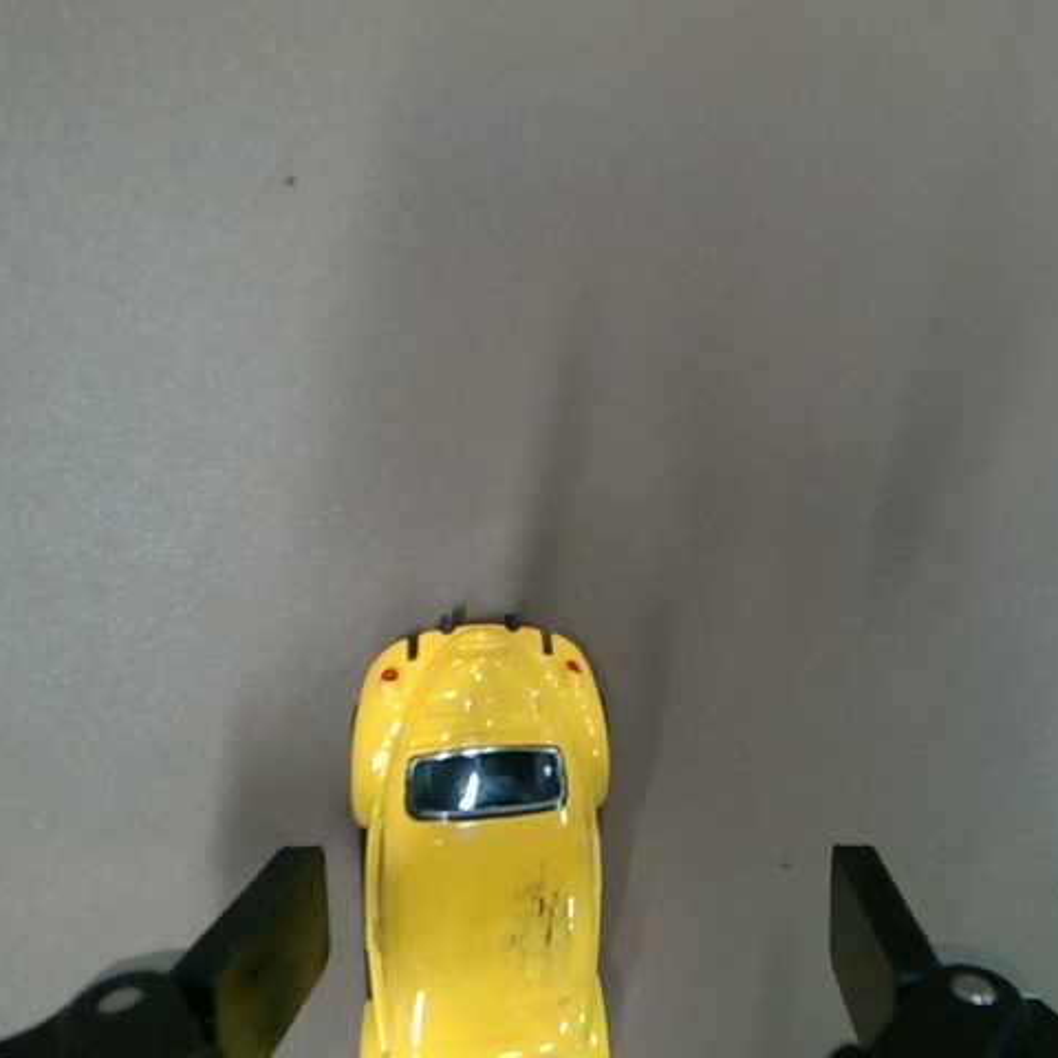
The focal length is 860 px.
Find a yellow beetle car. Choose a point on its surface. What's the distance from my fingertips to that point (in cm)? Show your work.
Where the fingertips would meet: pixel (581, 861), depth ≈ 16.4 cm
Yellow beetle car: pixel (479, 787), depth ≈ 14.0 cm
Forward = object depth - fingertip depth = 14.0 - 16.4 = -2.4 cm
Right of the fingertips ≈ -1.5 cm
Down from the fingertips ≈ -2.1 cm
Total distance = sqrt(forward^2 + right^2 + down^2) = sqrt((-2.4)^2 + (-1.5)^2 + (-2.1)^2) = 3.5 cm
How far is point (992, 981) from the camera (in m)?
0.10
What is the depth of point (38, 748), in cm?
15.1
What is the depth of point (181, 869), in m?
0.16
